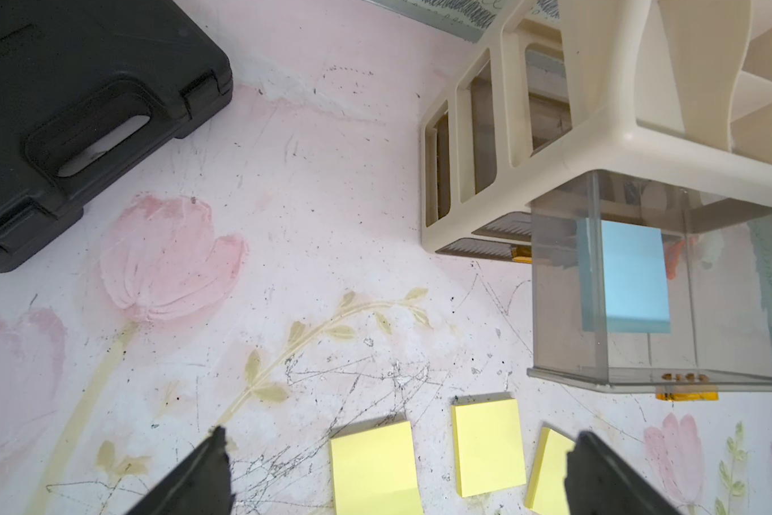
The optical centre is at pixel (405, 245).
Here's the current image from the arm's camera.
From the gripper's fingertips, what is the position of the yellow paper scrap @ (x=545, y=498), in centimetres? Axes: x right, y down, z forward. 15.1, 20.0, 29.9
Give the coordinates of the yellow sticky note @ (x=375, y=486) relative to where the fingertips meet when the gripper is closed, in centimetres, camera axes x right, y down, z forward. -2.2, 15.4, 24.3
